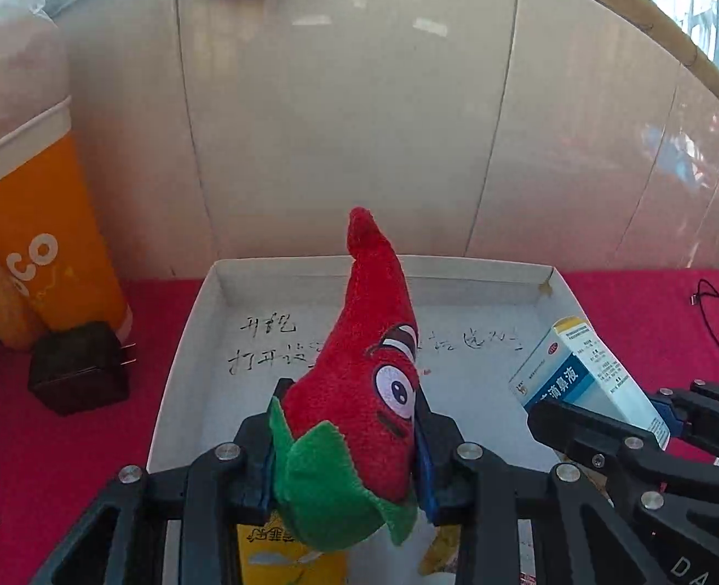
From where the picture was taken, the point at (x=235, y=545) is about 5.3 centimeters away.
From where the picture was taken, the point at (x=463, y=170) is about 21.9 centimeters away.
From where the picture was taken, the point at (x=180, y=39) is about 13.1 centimeters away.
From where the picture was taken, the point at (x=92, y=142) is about 15.6 centimeters away.
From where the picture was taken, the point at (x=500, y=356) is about 22.1 centimeters away.
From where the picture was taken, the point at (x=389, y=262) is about 13.3 centimeters away.
